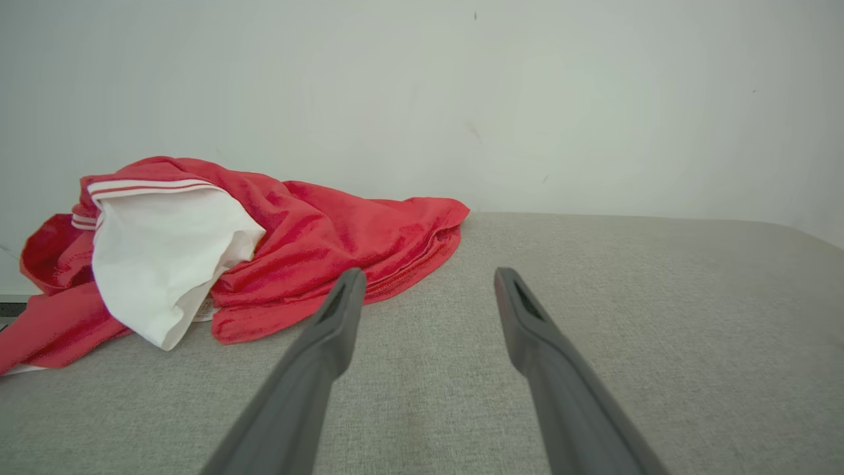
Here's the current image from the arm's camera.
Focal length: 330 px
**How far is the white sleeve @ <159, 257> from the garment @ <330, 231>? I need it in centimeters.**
About 12.0 cm, straight-line.

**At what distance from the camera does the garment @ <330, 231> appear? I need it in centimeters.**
27.1 cm from the camera.

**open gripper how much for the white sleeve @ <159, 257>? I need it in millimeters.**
The white sleeve @ <159, 257>: about 102 mm.

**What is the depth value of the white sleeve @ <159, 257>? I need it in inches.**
Roughly 8.9 in from the viewpoint.

